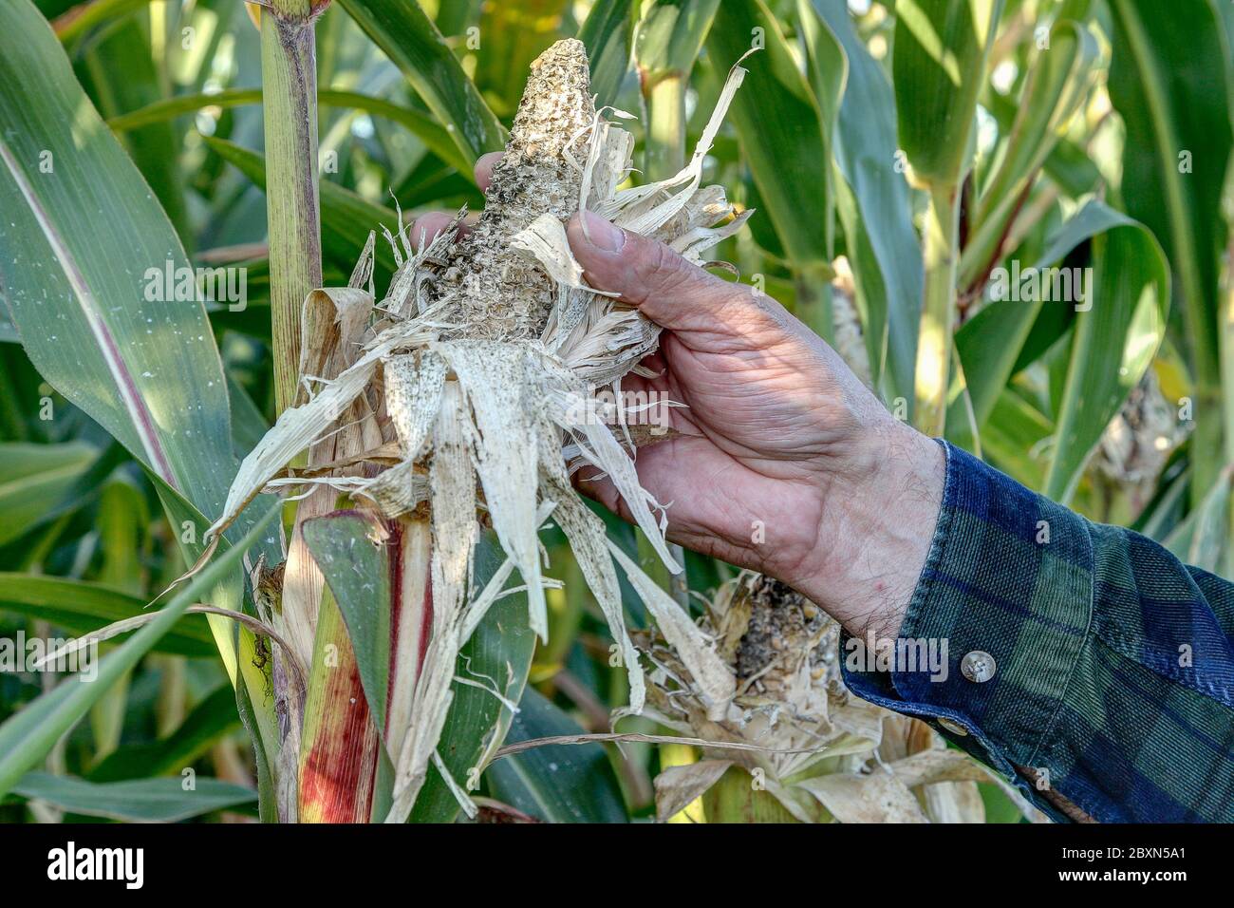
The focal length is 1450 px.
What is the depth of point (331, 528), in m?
0.365
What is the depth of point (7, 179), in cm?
45.0
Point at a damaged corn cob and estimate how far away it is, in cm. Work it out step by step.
Pixel: (495, 391)
Endpoints: (390, 818), (581, 46)
Apparent size = √((581 - 390)² + (818 - 46)²) = 795 px
True size ≈ 21.3 cm
Distance from the camera = focal length × true size / apparent size = 1450 × 21.3 / 795 = 38.8 cm
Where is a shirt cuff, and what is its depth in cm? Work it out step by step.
Pixel: (988, 620)
Endpoints: (962, 747), (1015, 483)
Apparent size = √((1015 - 962)² + (747 - 483)²) = 269 px
True size ≈ 8.8 cm
Distance from the camera = focal length × true size / apparent size = 1450 × 8.8 / 269 = 47.4 cm
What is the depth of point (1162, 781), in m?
0.474
